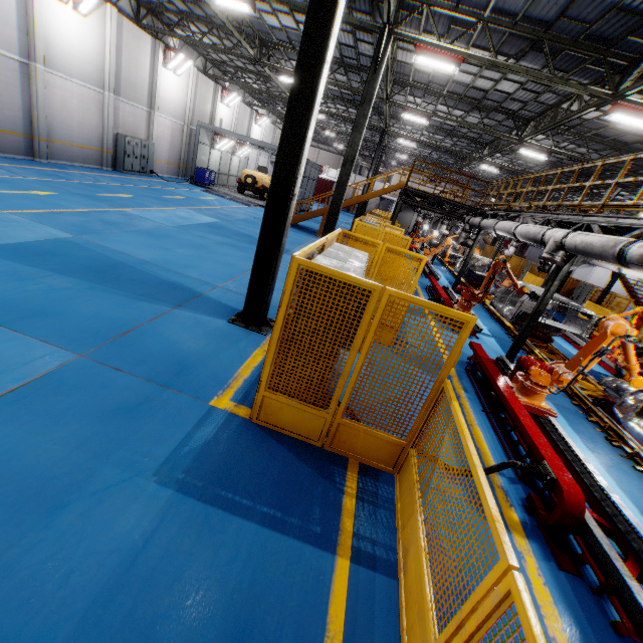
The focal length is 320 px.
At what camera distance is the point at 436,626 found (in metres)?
2.20

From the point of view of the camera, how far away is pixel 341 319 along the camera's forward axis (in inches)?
139

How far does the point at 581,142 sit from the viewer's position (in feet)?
59.1

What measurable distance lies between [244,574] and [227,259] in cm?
899

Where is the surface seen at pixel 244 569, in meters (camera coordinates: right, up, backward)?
(-0.64, -2.06, -2.67)

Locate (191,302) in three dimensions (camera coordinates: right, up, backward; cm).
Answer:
(-275, 39, -679)

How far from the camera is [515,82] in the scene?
13.6 m

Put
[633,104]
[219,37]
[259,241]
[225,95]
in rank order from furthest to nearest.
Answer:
[225,95], [219,37], [633,104], [259,241]

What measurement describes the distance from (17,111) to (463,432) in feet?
71.1

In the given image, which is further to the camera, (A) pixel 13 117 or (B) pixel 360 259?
(A) pixel 13 117

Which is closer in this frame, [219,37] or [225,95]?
[219,37]

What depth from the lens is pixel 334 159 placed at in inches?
2117

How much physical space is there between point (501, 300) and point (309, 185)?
22900 millimetres

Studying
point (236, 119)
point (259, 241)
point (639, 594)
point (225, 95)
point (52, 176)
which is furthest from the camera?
point (236, 119)

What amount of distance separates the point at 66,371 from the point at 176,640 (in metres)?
3.30

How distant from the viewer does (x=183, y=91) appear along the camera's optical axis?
24.1 meters

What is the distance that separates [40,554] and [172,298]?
496 centimetres

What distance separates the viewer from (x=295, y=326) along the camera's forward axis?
374cm

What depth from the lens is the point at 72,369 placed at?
13.5 ft

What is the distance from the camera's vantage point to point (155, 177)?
23.2m

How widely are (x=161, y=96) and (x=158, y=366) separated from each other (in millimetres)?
25450

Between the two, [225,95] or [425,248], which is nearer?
[425,248]

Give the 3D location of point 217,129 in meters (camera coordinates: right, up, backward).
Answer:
(-7.80, 14.43, -24.11)
